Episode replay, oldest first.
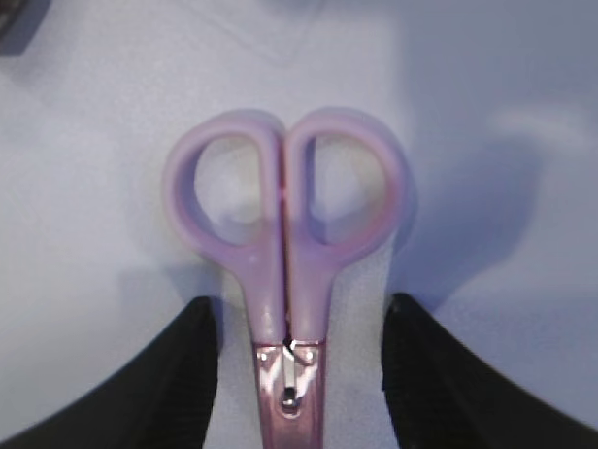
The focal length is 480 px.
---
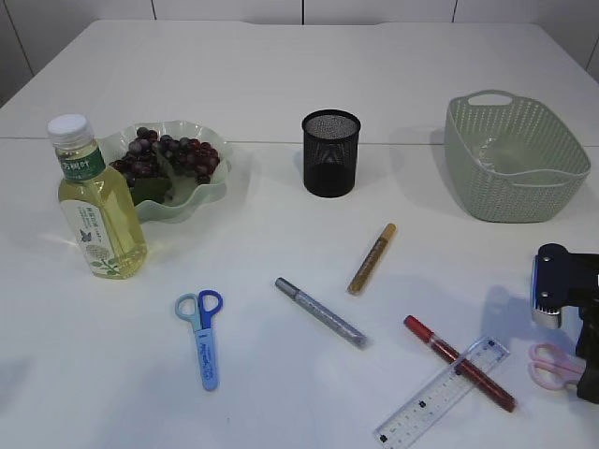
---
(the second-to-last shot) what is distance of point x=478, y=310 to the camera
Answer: 4.7 in.
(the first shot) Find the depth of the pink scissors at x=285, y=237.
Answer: 4.3 in.
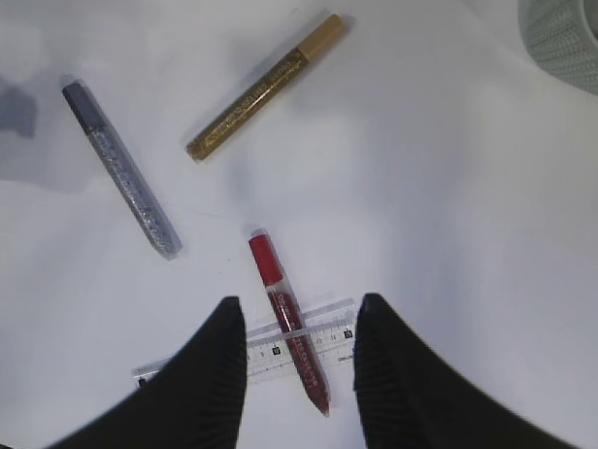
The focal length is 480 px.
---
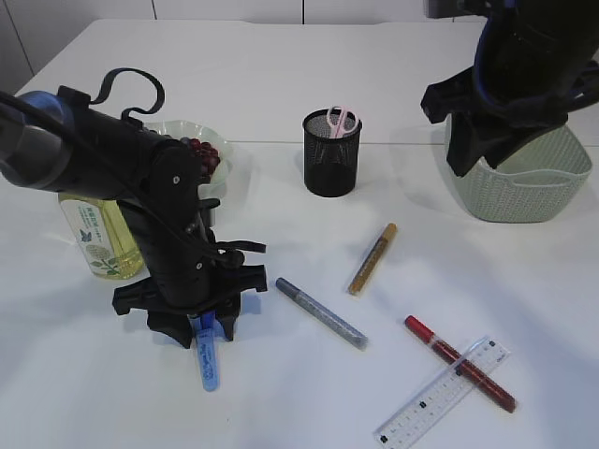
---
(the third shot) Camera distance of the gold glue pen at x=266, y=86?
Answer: 12.0 in.
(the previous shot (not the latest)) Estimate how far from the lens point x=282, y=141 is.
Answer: 12.6 in.
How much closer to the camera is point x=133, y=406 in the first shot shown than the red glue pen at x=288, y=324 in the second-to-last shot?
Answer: 9.8 in.
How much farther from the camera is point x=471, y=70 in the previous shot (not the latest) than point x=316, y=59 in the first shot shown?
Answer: 8.2 in.
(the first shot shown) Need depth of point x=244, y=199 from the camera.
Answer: 4.3 in.
